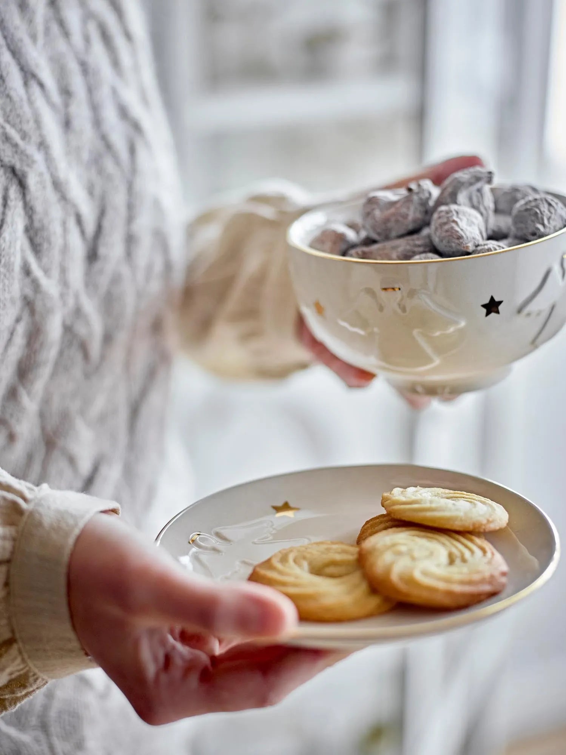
Query: Tell me how long the bowl foot is, end to end.
(1) 0.091 metres (2) 0.145 metres (3) 0.057 metres (4) 0.230 metres
Result: (3) 0.057 metres
Query: The white ceramic plate, the swirl-shaped cookie seen at (433, 566): bigger?
(1) the white ceramic plate (2) the swirl-shaped cookie
Result: (1) the white ceramic plate
Query: From this vantage point, how far off is the white ceramic plate?
(1) 0.254 metres (2) 0.482 metres
Result: (2) 0.482 metres
Query: The bowl foot is how far from the camera?
(1) 0.536 metres (2) 0.816 metres
Result: (1) 0.536 metres
Query: Measure the linen sleeve cuff seen at (48, 580) to the swirl-shaped cookie seen at (433, 566), straight line.
(1) 0.030 metres (2) 0.144 metres (3) 0.014 metres (4) 0.066 metres
Result: (2) 0.144 metres
